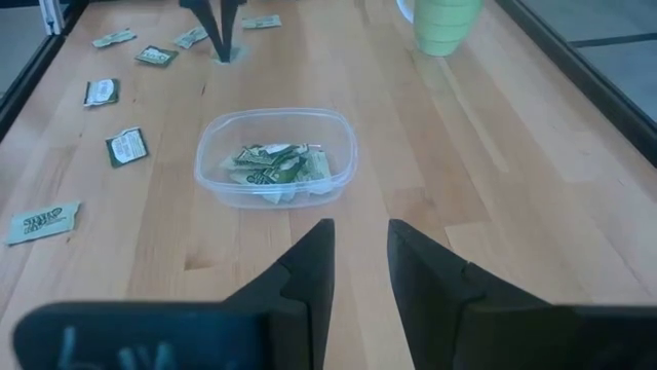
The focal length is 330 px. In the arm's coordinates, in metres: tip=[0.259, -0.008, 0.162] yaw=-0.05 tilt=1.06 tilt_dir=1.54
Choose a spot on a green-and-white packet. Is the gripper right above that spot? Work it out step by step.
Green-and-white packet: pixel (48, 221)
Going straight down, the gripper lands at: (348, 363)
Gap right in the picture ~ -0.281 m
Gap up in the picture ~ 0.118 m
Picture right, in the arm's axes = (cos(yaw), sin(yaw)) = (cos(-0.05), sin(-0.05)) = (0.999, -0.050)
Picture up, in the arm's axes = (-sin(yaw), cos(yaw)) = (0.050, 0.999)
Move = gap right * picture right + gap up * picture up = -0.281 * (0.999, -0.050) + 0.118 * (0.050, 0.999) = (-0.275, 0.132) m
New position = tip + move = (0.259, -0.008) + (-0.275, 0.132) = (-0.016, 0.124) m
Length of the move = sqrt((-0.275)**2 + 0.132**2) = 0.305 m
Lined up (within 0.02 m)? 0.305 >= 0.02, so no
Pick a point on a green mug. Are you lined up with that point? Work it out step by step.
Green mug: pixel (441, 19)
Going straight down, the gripper lands at: (348, 363)
Gap right in the picture ~ 0.129 m
Gap up in the picture ~ 0.378 m
Picture right, in the arm's axes = (cos(yaw), sin(yaw)) = (cos(-0.05), sin(-0.05)) = (0.999, -0.050)
Picture up, in the arm's axes = (-sin(yaw), cos(yaw)) = (0.050, 0.999)
Move = gap right * picture right + gap up * picture up = 0.129 * (0.999, -0.050) + 0.378 * (0.050, 0.999) = (0.148, 0.371) m
New position = tip + move = (0.259, -0.008) + (0.148, 0.371) = (0.407, 0.363) m
Length of the move = sqrt(0.148**2 + 0.371**2) = 0.399 m
Lined up (within 0.02 m)? 0.399 >= 0.02, so no
